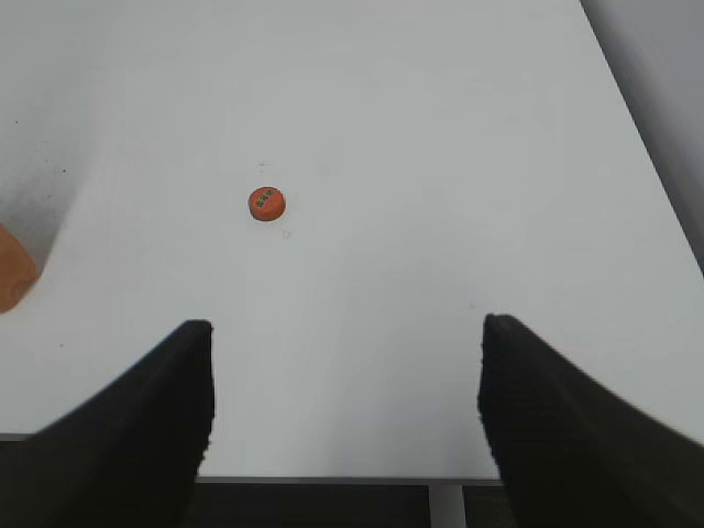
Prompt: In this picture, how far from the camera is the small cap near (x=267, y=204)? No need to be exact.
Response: 43 centimetres

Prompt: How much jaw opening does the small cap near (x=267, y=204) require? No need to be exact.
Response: 3 centimetres

